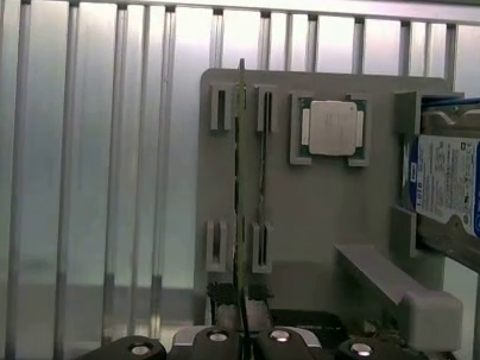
Find the depth of the square silver processor chip seen at (332, 118).
A: 192 mm
B: 373 mm
B
How wide do my fingers need to spread to hold the square silver processor chip seen at (332, 118)?
A: 19 mm
B: 38 mm
B
